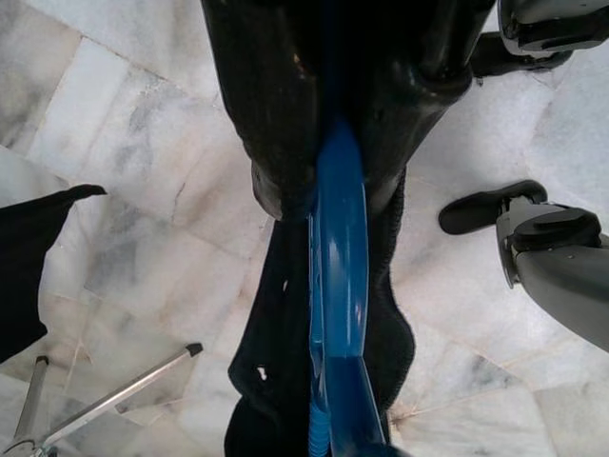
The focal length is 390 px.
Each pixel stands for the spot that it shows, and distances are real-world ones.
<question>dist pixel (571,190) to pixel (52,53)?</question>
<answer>about 94.5 cm</answer>
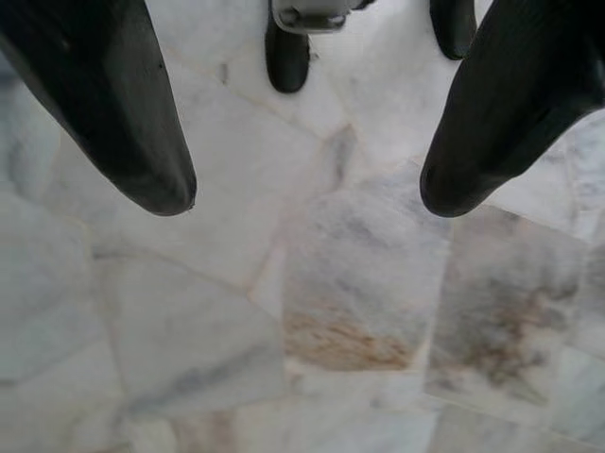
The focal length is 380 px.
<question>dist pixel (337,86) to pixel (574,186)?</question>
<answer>about 54.1 cm</answer>
